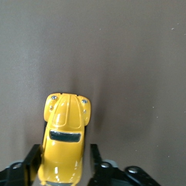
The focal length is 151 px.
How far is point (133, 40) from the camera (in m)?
0.167
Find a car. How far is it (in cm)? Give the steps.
Position in the image: (64, 137)
Edges: (43, 138), (83, 142)
Apparent size = sqrt((83 - 43)**2 + (142 - 138)**2) = 40 px
Physical size ~ 3.9 cm
Depth = focal length * physical size / apparent size = 151 * 3.9 / 40 = 14.7 cm
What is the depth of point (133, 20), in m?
0.165
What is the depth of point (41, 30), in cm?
16.0
